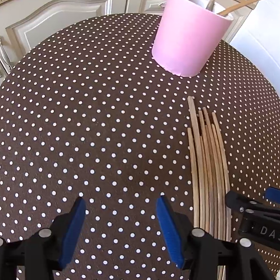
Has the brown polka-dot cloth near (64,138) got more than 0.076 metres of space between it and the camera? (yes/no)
Yes
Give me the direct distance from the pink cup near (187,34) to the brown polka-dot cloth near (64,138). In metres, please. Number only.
0.176
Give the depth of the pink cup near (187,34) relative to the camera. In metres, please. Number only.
0.159
